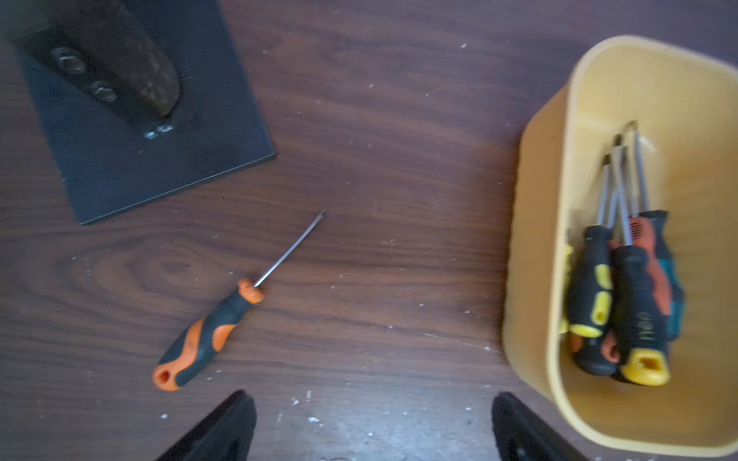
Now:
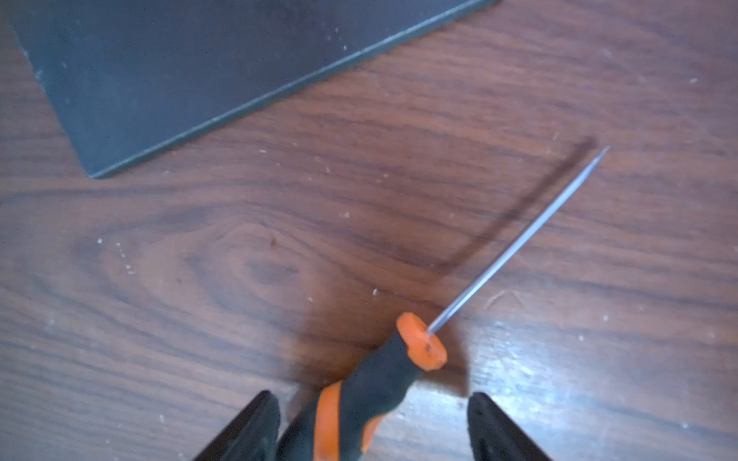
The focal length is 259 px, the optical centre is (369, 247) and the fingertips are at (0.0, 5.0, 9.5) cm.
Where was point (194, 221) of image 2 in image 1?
[134, 244]
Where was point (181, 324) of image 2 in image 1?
[116, 303]
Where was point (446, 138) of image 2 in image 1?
[260, 203]
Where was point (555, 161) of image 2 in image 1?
[305, 211]
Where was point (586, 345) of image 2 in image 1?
[335, 290]
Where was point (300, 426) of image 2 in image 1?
[178, 340]
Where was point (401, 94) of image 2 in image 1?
[238, 187]
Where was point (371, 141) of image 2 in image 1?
[227, 205]
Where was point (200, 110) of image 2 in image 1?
[146, 194]
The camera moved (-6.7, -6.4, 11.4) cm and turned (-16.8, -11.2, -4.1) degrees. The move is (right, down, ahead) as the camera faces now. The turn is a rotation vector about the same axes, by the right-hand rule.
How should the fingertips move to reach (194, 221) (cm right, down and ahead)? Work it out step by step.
Match in image 1: (134, 244)
Lens distortion: small
With the camera's turn undone = (134, 244) rotated by (16.8, 11.2, 4.1) degrees = (207, 157)
Shift in y = 157 - 221 = -64 px
Pixels from centre = 157 - 247 = -90 px
Depth = (focal length * move down - pixels from centre * move ahead) / shift = (259 * (-6.4) - (-90) * 11.4) / (-64) = (-1657.6 - (-1026)) / (-64) = -631.6 / (-64) = 9.9 cm
Right of the camera = (x - centre x) * depth / focal length = (194 - 369) * 9.9 / 259 = -6.7 cm
Down from the camera = (y - centre y) * depth / focal length = (221 - 247) * 9.9 / 259 = -1.0 cm
From the fingertips = (right, down, depth) - fingertips = (-6.7, -1.0, 9.9) - (0.0, 5.0, 9.5) = (-6.7, -6.0, 0.4) cm
Between the fingers? no
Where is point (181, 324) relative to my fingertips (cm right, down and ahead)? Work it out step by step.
Match in image 1: (116, 303)
Lens distortion: small
With the camera's turn undone = (116, 303) rotated by (16.8, 11.2, 4.1) degrees = (201, 210)
Shift in y = 210 - 324 = -114 px
Pixels from centre = 210 - 247 = -37 px
Depth = (focal length * move down - pixels from centre * move ahead) / shift = (259 * (-6.4) - (-37) * 11.4) / (-114) = (-1657.6 - (-421.8)) / (-114) = -1235.8 / (-114) = 10.8 cm
Right of the camera ≈ -7.8 cm
Down from the camera ≈ 3.0 cm
From the fingertips = (right, down, depth) - fingertips = (-7.8, 3.0, 10.8) - (0.0, 5.0, 9.5) = (-7.8, -2.0, 1.3) cm
Between the fingers? no
